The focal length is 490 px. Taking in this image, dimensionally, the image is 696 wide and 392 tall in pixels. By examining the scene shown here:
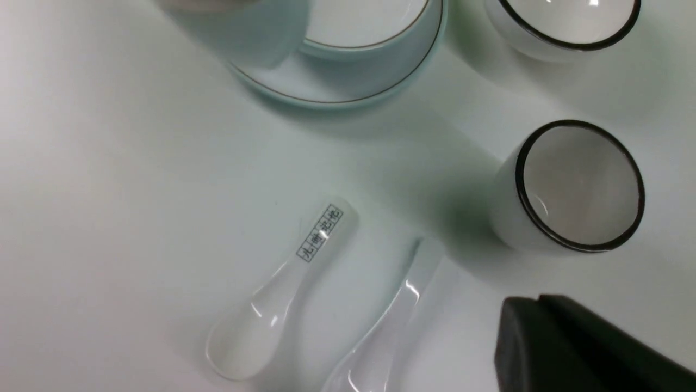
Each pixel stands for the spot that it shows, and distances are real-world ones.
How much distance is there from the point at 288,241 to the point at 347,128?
0.308 ft

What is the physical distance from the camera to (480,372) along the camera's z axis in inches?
12.83

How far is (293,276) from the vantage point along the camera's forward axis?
0.317 m

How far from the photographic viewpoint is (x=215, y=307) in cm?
31.1

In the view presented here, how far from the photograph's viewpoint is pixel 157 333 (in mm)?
302

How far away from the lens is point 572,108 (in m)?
0.393

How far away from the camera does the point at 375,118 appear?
36.4 centimetres

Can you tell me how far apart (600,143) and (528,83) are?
0.369ft

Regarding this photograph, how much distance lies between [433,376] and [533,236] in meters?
0.113

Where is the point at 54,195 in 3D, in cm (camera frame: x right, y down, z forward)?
(-19.3, -0.6, 31.5)

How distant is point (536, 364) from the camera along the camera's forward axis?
0.086 meters

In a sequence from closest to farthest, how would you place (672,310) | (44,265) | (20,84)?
(44,265) → (20,84) → (672,310)

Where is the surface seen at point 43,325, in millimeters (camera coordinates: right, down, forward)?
(-187, 72, 294)

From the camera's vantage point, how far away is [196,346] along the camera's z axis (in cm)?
30.3

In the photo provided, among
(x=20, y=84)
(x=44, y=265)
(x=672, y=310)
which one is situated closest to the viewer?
(x=44, y=265)

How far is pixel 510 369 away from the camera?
92 mm

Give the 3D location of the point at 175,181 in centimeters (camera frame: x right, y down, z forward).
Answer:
(-12.1, -1.6, 32.9)

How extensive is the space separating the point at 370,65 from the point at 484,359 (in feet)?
0.715

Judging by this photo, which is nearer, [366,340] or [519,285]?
[366,340]

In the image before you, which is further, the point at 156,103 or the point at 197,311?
the point at 156,103

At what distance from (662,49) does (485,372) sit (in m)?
0.315

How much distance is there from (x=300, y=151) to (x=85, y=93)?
0.491 feet

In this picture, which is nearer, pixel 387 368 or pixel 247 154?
pixel 387 368
